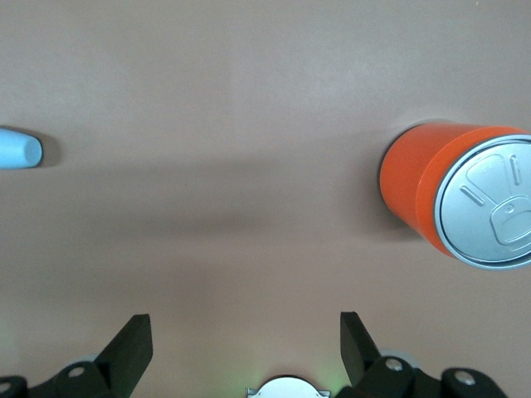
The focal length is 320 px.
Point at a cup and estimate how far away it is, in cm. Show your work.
Pixel: (17, 149)
Endpoints: (21, 133), (21, 168)
Size in the image = 168 − 133 = 35 px
Real size ≈ 6.3 cm
Distance from the camera = focal length × real size ÷ size in the image = 320 × 6.3 ÷ 35 = 57.6 cm
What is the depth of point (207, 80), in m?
0.548
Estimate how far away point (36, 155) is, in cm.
57.5
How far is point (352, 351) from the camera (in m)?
0.130
